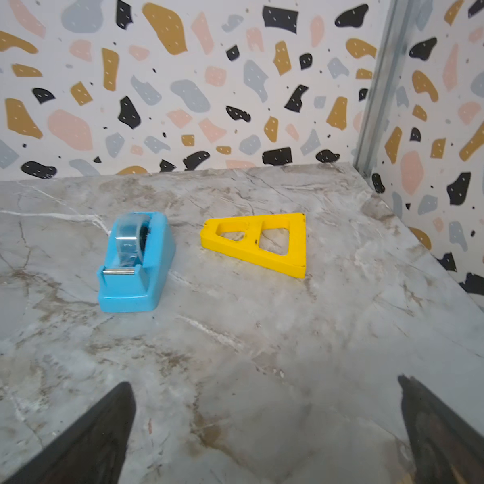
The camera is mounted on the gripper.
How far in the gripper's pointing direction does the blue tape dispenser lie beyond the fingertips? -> 0.172 m.
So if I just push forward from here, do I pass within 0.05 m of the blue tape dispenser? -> No.
